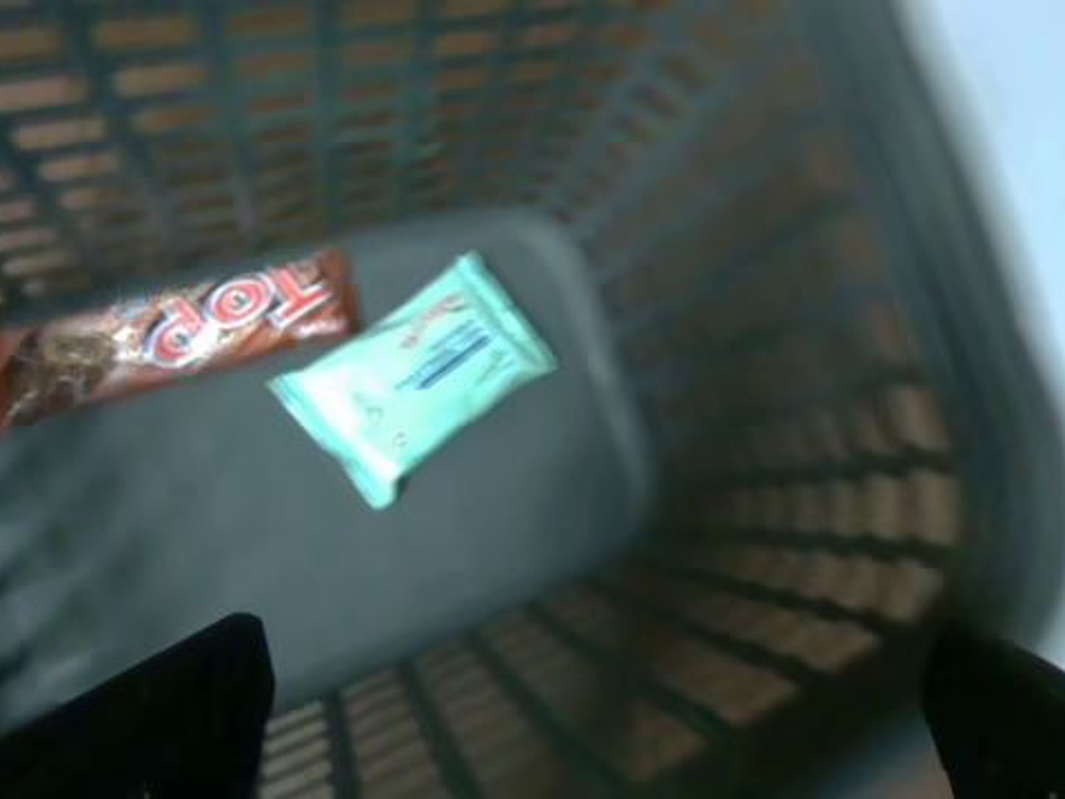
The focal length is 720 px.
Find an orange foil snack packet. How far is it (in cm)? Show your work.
Location: (180, 331)
Endpoints: (147, 294), (168, 380)
Span in pixels = √((168 - 147)² + (380 - 294)²) = 89 px
Real span ≈ 4.4 cm
Depth = focal length × real span / span in pixels = 720 × 4.4 / 89 = 35.6 cm
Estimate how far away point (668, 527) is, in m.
0.42
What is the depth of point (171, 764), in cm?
7.7
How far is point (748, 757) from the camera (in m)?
0.21
